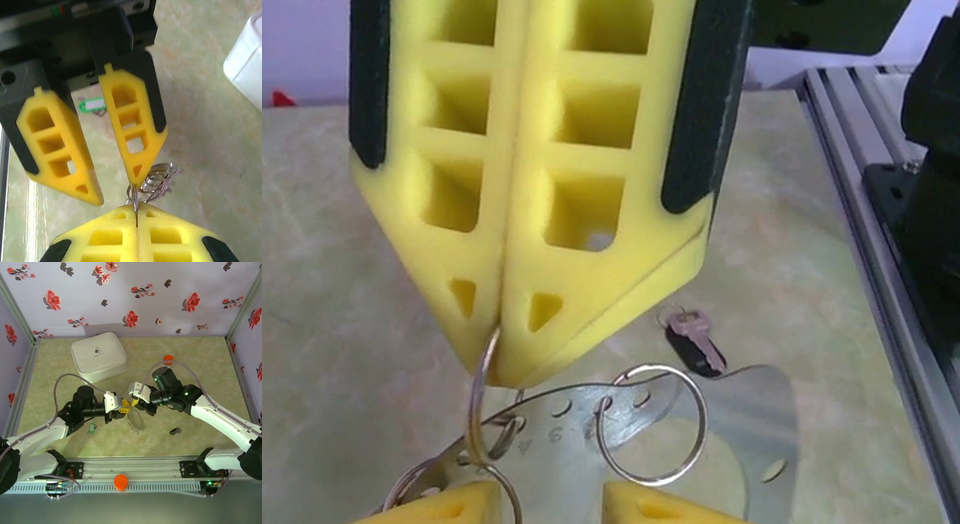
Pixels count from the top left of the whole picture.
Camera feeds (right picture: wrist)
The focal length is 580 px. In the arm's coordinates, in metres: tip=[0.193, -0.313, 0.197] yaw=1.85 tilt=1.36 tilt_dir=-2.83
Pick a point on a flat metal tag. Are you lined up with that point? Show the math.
Flat metal tag: at (744, 433)
Where the gripper would land if lowered vertically: (549, 473)
Offset right in the image ≈ 0.079 m
Offset up in the image ≈ 0.131 m
Image right, in the arm's axes = (cos(yaw), sin(yaw)) = (cos(1.85), sin(1.85)) = (-0.276, 0.961)
Image up, in the arm's axes = (-sin(yaw), cos(yaw)) = (-0.961, -0.276)
Move = offset right × image right + offset up × image up = 0.079 × (-0.276, 0.961) + 0.131 × (-0.961, -0.276) = (-0.148, 0.040) m
Goal = tip + move = (0.193, -0.313) + (-0.148, 0.040) = (0.045, -0.273) m
Distance to move = √((-0.148)² + 0.040²) = 0.153 m
Lined up (within 0.02 m)? 0.153 ≥ 0.02, so no
